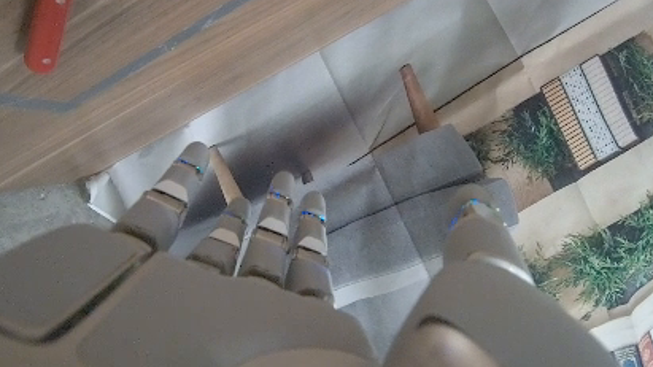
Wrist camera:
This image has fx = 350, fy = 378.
Taking the fork at (51, 8) as the reference, how far behind it is the spot at (367, 234) in depth? -> 15.3in
Find out if the spot at (634, 247) is farther than 9in from the camera
(yes/no) -> Yes
Depth reading at the spot at (499, 50)? -> 20.2in
How distant is the spot at (377, 48) from the fork at (51, 8)? -> 17.4in
Of the two, the spot at (491, 7) and the spot at (205, 77), which is closest to the camera? -> The spot at (205, 77)
